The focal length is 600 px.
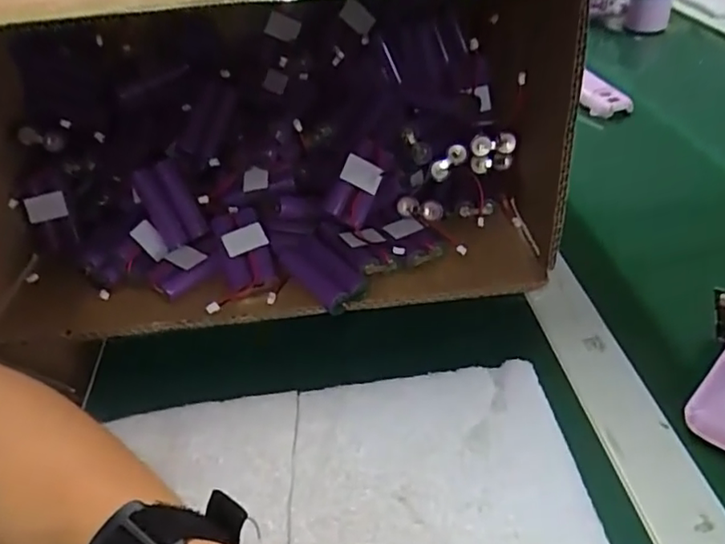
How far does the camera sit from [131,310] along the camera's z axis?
0.43 metres

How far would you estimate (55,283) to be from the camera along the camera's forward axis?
448mm

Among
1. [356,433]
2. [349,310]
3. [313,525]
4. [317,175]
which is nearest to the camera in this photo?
[313,525]

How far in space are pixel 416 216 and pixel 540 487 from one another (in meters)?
0.23

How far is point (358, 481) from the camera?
0.31 meters

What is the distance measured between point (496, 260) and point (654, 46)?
2.301 feet

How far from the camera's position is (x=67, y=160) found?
47.3cm

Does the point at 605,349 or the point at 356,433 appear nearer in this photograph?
the point at 356,433

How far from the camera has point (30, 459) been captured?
268mm

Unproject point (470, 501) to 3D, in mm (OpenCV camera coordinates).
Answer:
(53, 113, 292)

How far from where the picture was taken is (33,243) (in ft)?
1.59

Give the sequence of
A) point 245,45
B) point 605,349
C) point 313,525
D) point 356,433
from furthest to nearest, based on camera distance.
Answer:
point 245,45 > point 605,349 > point 356,433 > point 313,525

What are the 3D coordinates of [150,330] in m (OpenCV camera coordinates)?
(-0.150, 0.041, 0.421)

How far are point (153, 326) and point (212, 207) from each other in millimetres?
108

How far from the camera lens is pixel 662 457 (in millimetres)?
316

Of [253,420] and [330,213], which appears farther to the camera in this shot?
[330,213]

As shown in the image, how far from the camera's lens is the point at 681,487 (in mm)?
300

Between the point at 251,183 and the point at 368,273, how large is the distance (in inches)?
4.94

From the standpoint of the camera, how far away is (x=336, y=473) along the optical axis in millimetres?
311

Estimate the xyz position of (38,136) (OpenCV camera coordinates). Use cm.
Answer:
(-25.4, -10.6, 46.6)

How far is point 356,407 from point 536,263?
0.609 ft

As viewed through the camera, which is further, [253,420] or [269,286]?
[269,286]
